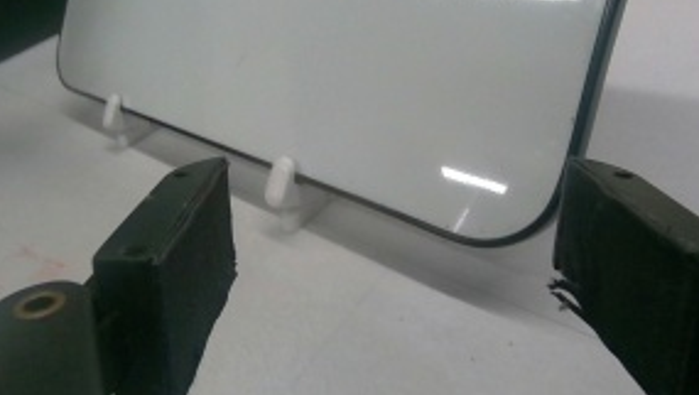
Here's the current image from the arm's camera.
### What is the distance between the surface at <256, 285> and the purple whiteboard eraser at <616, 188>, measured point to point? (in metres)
I don't see the purple whiteboard eraser anywhere in the frame.

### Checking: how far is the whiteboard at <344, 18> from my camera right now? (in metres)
I'd say 0.229 metres.

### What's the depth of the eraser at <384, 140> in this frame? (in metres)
I'd need a view that shows the eraser, and this one doesn't.

